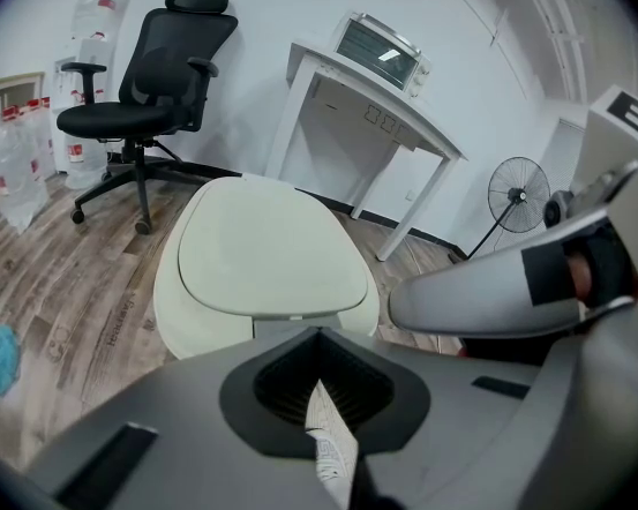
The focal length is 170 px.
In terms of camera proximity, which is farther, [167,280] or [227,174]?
[227,174]

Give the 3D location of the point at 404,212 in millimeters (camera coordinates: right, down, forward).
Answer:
(818, -395, 1534)

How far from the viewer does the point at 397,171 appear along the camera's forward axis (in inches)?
48.51

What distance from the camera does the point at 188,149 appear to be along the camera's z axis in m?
0.826

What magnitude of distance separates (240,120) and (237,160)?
255mm

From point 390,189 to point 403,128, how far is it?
2.093ft

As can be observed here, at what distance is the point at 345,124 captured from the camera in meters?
0.930

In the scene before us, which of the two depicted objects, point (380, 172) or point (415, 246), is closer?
point (380, 172)

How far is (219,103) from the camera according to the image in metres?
0.698

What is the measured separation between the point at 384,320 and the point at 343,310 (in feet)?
2.190

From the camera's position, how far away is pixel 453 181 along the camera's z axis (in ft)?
4.521

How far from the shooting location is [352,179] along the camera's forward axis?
121.2 cm

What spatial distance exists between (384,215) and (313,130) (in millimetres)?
960

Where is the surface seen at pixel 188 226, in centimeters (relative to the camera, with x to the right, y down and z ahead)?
(-11.8, -2.4, 13.4)

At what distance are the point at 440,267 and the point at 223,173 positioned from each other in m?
1.943

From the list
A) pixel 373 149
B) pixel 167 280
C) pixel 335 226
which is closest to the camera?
pixel 167 280

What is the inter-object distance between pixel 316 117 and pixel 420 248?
4.731ft

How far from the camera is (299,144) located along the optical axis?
98.0 cm

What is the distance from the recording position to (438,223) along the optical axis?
5.680 ft

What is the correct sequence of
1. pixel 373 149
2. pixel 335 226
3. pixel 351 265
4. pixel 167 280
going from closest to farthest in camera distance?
pixel 167 280
pixel 351 265
pixel 335 226
pixel 373 149

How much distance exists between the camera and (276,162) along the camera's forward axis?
1.787ft

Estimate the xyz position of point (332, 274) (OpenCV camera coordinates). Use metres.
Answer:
(0.013, 0.018, 0.161)

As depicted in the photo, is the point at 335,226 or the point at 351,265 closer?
the point at 351,265
